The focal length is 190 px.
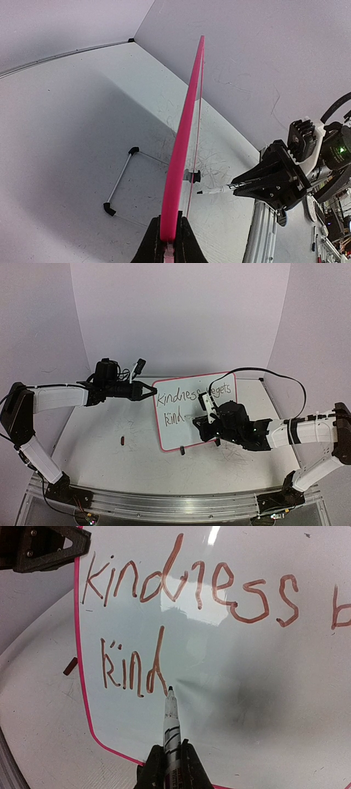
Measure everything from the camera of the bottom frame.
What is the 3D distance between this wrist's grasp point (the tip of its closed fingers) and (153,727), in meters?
0.09

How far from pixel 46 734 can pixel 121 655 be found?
25.2 centimetres

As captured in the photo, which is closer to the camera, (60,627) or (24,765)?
(24,765)

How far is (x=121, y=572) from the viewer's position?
0.14 meters

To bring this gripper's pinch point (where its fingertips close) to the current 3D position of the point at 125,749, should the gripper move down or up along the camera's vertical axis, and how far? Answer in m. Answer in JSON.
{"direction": "down", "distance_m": 0.060}

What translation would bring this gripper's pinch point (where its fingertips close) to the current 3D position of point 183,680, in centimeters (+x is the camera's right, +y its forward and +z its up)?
(0.8, 5.4, 3.3)

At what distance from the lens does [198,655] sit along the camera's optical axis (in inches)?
5.41

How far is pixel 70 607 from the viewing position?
0.51 meters

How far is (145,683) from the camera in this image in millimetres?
163

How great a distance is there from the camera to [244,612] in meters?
0.12

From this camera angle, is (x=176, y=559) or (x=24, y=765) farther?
(x=24, y=765)

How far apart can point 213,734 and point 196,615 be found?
0.10m

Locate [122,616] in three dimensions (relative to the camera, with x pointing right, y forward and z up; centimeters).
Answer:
(-4.0, 14.9, 3.4)

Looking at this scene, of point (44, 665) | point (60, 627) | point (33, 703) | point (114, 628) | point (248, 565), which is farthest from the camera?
point (60, 627)

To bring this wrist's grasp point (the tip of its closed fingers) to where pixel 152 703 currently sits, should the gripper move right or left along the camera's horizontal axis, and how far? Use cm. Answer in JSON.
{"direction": "left", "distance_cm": 1.9}

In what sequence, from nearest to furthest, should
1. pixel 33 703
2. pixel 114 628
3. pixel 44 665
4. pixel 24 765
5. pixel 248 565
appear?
pixel 248 565
pixel 114 628
pixel 24 765
pixel 33 703
pixel 44 665

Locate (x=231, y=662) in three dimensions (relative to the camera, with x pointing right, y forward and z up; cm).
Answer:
(4.3, 13.0, -0.4)

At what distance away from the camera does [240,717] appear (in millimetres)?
141

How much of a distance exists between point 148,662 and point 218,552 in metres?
0.10

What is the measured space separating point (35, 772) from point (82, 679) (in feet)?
0.73

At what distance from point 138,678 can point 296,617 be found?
0.438 feet

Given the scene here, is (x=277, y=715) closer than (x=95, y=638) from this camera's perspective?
Yes

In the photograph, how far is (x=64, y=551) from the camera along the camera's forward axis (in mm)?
132

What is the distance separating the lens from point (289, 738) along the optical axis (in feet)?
0.43

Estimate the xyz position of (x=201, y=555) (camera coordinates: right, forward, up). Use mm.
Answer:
(20, 113, 69)

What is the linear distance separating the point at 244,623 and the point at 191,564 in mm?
54

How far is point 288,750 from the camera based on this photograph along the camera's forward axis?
5.32 inches
